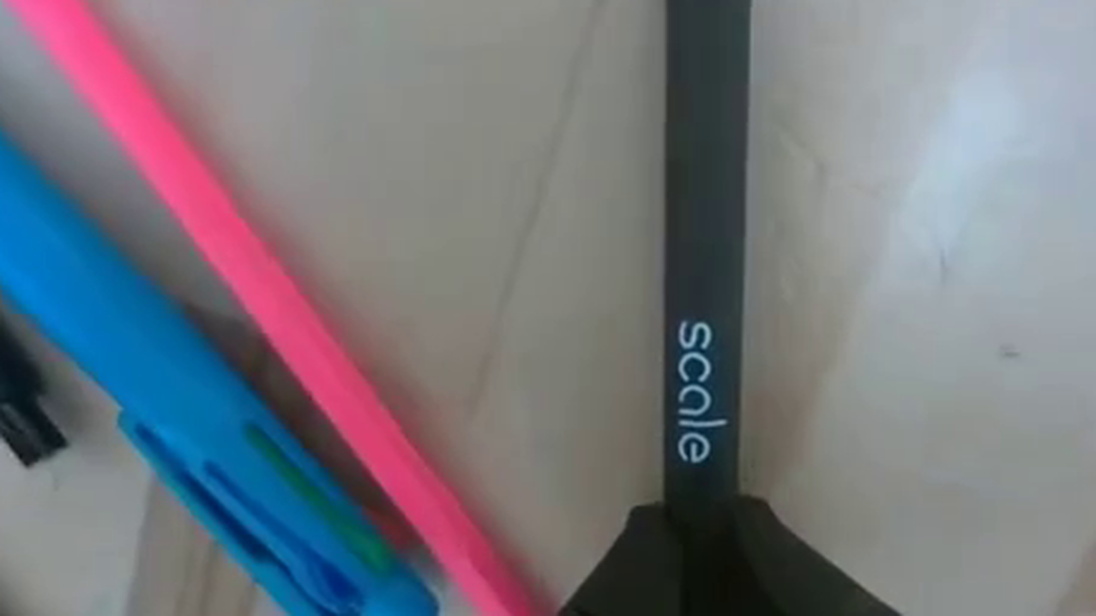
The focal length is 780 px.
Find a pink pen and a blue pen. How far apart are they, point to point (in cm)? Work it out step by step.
Pink pen: pixel (106, 73), depth ~ 9.3 cm
Blue pen: pixel (257, 487), depth ~ 10.1 cm
Offset in the image plane ~ 5.3 cm
Depth offset = 10.1 - 9.3 = 0.8 cm
Total distance = sqrt(offset in the image plane**2 + depth offset**2) = sqrt(5.3**2 + 0.8**2) = 5.4 cm
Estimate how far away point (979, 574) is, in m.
0.106
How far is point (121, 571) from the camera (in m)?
0.114
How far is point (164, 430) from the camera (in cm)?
9.9
